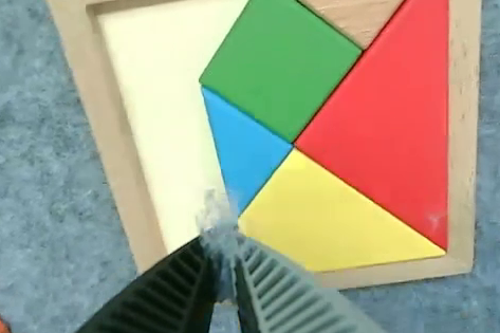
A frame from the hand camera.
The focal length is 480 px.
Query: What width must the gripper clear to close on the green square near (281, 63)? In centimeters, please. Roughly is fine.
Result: That'd be about 3 centimeters.
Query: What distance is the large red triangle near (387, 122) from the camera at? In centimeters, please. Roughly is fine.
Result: Around 15 centimeters.
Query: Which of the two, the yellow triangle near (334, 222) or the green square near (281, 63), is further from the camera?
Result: The yellow triangle is farther.
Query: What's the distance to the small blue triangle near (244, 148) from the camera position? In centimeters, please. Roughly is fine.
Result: 15 centimeters.
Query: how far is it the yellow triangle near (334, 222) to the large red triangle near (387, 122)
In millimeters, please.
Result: Straight line: 38 millimeters.
